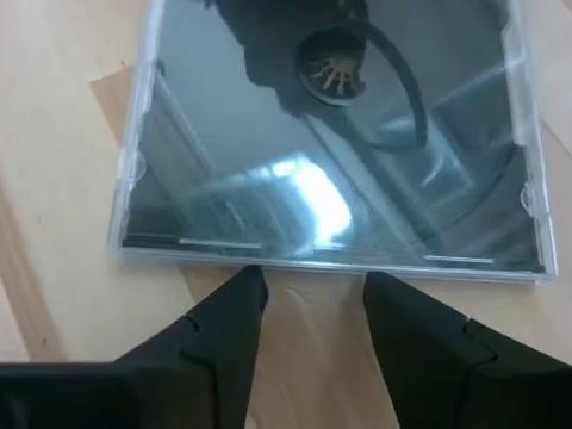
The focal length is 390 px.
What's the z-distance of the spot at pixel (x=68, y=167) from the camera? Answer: 10.4 cm
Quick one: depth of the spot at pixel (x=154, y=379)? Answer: 3.9 cm
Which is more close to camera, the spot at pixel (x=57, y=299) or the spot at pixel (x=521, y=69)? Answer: the spot at pixel (x=57, y=299)
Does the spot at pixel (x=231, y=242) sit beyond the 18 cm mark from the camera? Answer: no
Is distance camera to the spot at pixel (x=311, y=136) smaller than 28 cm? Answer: yes
